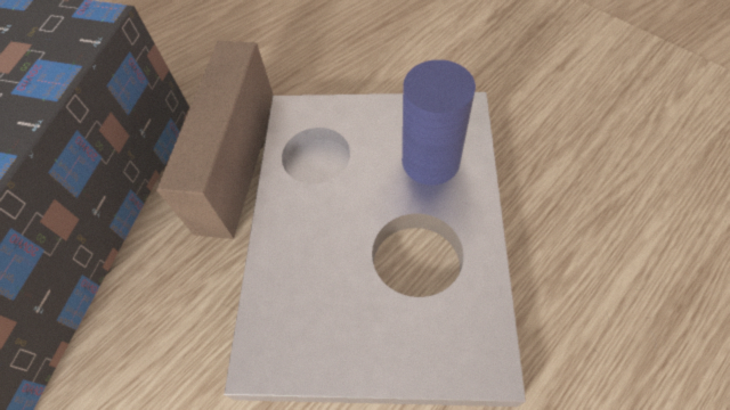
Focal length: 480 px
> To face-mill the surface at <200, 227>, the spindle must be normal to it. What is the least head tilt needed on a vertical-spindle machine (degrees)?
90°
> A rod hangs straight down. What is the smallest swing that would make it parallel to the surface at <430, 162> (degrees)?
0°
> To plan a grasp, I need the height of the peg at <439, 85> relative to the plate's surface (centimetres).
7cm
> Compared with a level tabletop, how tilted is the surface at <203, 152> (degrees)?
0°
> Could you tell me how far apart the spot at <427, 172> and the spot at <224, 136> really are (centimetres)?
12cm
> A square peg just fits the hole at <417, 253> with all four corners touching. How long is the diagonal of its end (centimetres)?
5cm
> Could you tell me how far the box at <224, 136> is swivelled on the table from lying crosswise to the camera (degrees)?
82°
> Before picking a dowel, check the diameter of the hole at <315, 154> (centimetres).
5cm
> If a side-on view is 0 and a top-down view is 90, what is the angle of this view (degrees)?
60°
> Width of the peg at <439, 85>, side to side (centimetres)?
4cm
